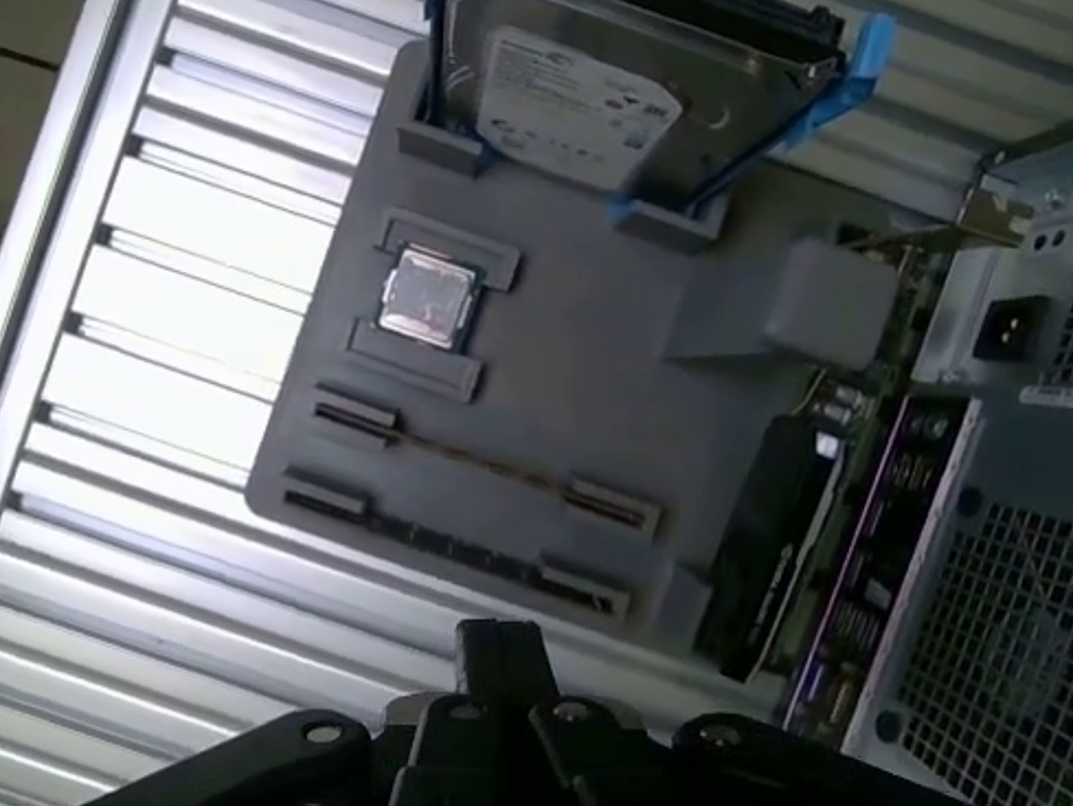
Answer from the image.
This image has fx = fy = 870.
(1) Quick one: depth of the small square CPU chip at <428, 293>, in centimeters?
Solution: 34.4 cm
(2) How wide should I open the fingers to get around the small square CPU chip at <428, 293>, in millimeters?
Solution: 35 mm
